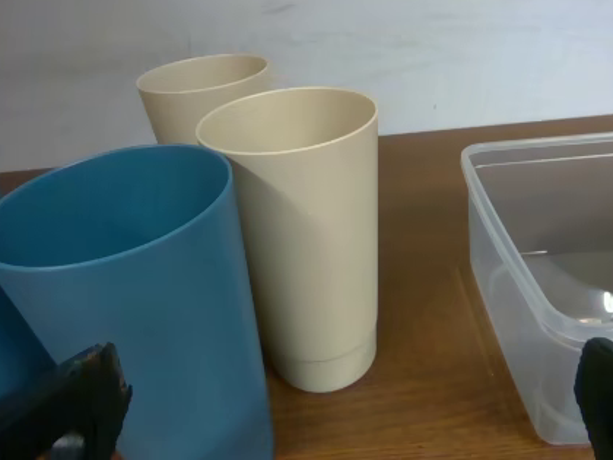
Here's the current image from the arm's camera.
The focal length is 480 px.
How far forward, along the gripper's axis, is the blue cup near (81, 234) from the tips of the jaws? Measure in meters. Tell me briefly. Around 0.13 meters forward.
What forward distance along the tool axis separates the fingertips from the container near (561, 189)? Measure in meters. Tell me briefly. Roughly 0.26 meters.
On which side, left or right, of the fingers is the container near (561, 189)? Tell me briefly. Looks like right.
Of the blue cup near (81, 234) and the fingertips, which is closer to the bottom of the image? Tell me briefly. The fingertips are nearer the bottom of the image than the blue cup near (81, 234).
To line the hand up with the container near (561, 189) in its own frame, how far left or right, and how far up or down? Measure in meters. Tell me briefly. Move 0.16 meters right and 0.08 meters down.
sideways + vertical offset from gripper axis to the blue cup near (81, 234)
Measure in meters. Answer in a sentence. It's 0.13 meters left and 0.05 meters down in the gripper's frame.
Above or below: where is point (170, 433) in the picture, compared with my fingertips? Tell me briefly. In the picture, point (170, 433) is below the fingertips.
